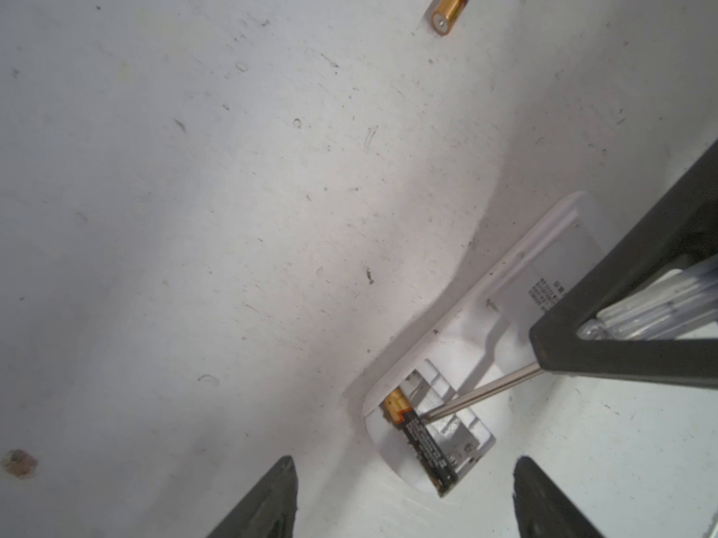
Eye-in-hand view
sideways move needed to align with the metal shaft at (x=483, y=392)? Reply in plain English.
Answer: The lateral offset of the metal shaft at (x=483, y=392) from the gripper fingertips is 0.036 meters right.
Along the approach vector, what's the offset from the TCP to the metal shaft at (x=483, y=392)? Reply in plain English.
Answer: Depth-wise, along the approach, the metal shaft at (x=483, y=392) lies in front of the fingers by 0.035 meters.
